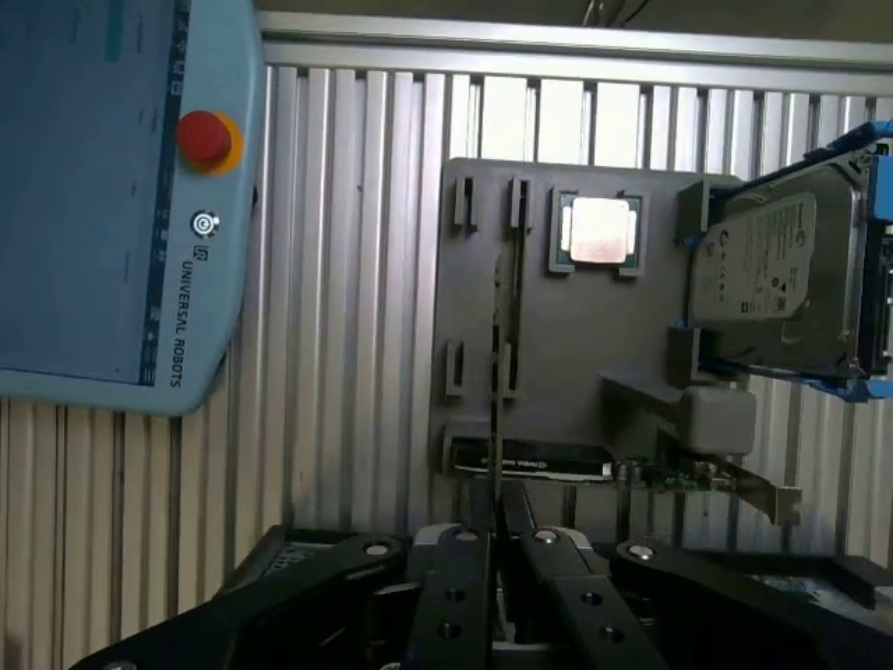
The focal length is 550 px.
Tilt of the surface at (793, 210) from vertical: 1 deg
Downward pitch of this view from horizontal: 88 deg
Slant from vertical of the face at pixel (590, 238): 89 deg
